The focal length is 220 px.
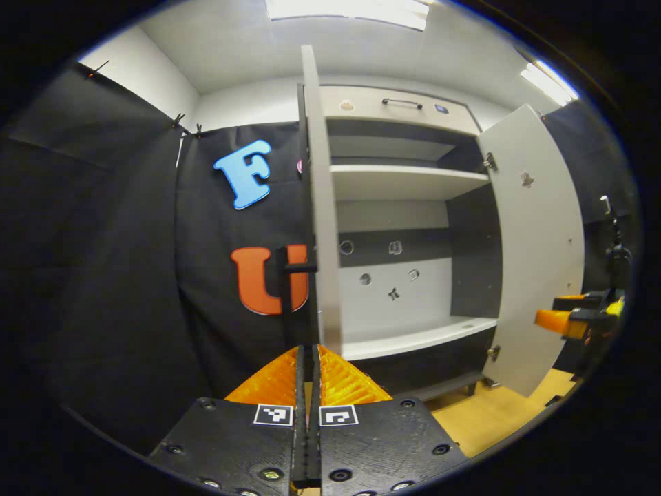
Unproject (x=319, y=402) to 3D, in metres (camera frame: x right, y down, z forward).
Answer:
(-0.003, 0.072, 0.069)

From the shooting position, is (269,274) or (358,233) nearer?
(358,233)

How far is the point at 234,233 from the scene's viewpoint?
80.6 cm

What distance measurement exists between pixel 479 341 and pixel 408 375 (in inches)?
8.52

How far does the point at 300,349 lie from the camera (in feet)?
0.390

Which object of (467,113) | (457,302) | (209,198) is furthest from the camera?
(209,198)

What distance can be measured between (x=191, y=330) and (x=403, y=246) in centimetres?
91.0

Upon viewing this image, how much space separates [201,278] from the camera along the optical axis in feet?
2.543

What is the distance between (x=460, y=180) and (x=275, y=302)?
755mm

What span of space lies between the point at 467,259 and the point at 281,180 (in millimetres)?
742

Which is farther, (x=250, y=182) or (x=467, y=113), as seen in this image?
(x=250, y=182)

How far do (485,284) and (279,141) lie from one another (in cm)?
97.0

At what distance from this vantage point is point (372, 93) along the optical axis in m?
0.368

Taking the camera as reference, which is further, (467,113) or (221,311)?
(221,311)

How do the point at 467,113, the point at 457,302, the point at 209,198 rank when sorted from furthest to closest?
the point at 209,198 → the point at 457,302 → the point at 467,113

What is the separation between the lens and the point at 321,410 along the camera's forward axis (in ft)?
0.199

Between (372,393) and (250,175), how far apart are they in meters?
0.934

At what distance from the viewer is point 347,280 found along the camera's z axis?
58.6 centimetres

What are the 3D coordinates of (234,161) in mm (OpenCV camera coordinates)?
(-412, -431, 827)

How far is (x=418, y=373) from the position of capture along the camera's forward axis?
1.570 ft

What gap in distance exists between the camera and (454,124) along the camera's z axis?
1.239 feet

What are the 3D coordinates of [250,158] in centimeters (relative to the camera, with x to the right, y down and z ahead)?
(-34.1, -44.6, 83.7)

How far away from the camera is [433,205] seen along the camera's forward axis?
60.5cm
